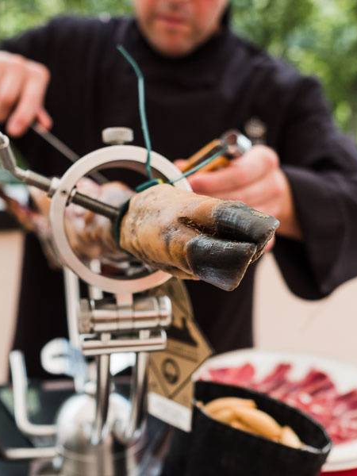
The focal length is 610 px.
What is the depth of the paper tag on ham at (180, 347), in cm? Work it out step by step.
Edges: (182, 280), (160, 419)
Actual size ≈ 13.4 cm
Size in the image = √((182 − 160)² + (419 − 280)²) = 141 px
Depth = focal length × actual size / size in the image = 610 × 13.4 / 141 = 58.0 cm
